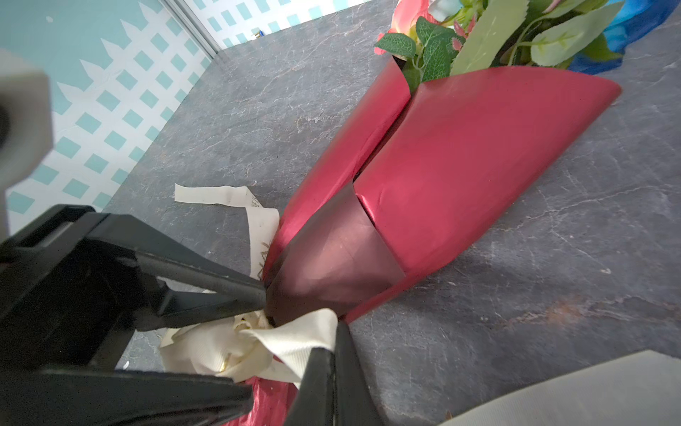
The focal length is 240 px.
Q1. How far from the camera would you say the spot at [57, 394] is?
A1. 68 millimetres

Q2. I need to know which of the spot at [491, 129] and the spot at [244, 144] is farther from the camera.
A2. The spot at [244, 144]

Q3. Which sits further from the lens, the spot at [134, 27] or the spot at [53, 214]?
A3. The spot at [134, 27]

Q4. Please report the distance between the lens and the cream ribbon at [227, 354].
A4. 112 millimetres

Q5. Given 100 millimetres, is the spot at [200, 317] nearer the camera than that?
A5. Nope

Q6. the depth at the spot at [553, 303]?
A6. 133 millimetres

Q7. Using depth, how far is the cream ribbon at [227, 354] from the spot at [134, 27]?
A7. 733 millimetres

